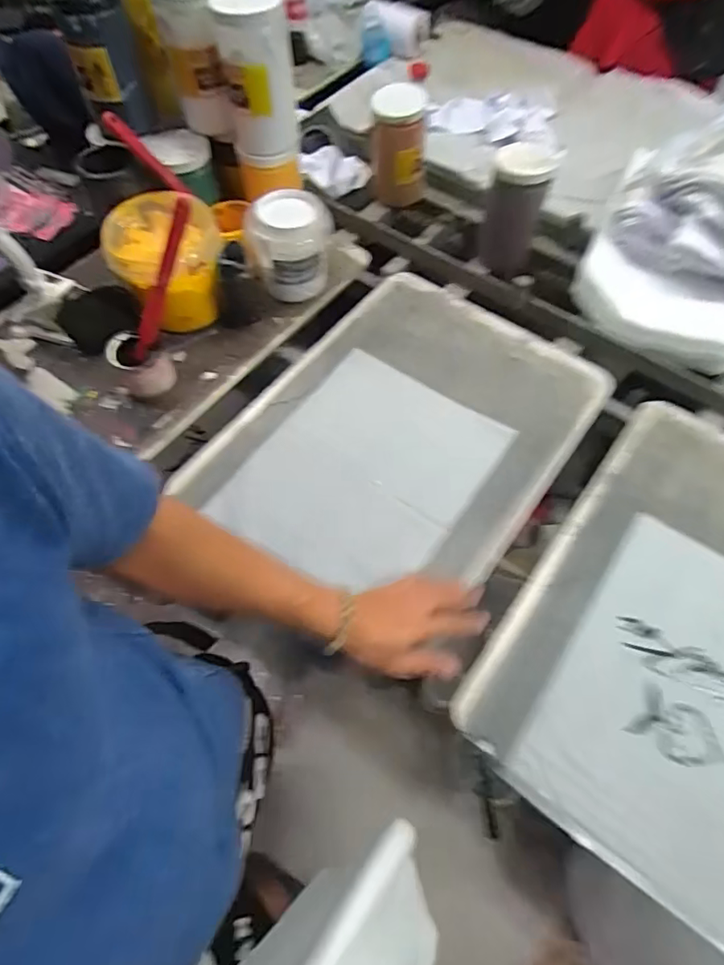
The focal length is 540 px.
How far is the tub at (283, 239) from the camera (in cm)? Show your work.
Edges: (289, 189), (289, 303)
Real size: about 18.2 cm
Apparent size = 303 - 189 = 114 px
Depth = focal length * real size / apparent size = 540 * 18.2 / 114 = 86.2 cm
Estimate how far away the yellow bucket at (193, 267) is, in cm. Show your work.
Edges: (163, 190), (164, 331)
Real size: about 21.8 cm
Apparent size = sqrt((164 - 163)^2 + (331 - 190)^2) = 141 px
Depth = focal length * real size / apparent size = 540 * 21.8 / 141 = 83.5 cm
